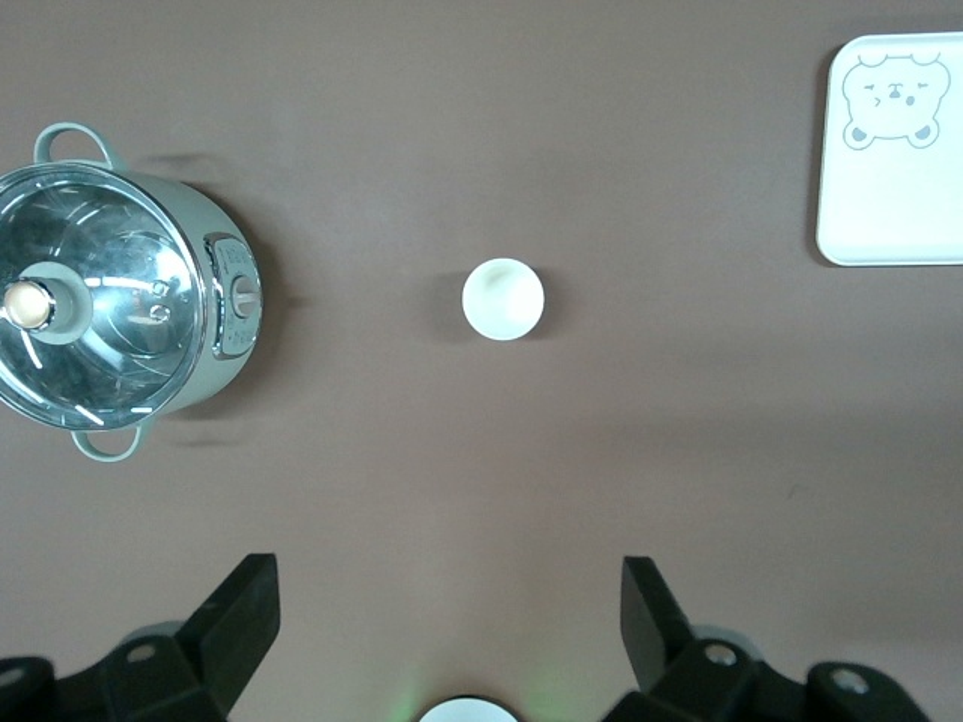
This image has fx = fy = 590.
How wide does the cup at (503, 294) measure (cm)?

around 7.7 cm

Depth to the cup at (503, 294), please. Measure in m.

around 0.564 m

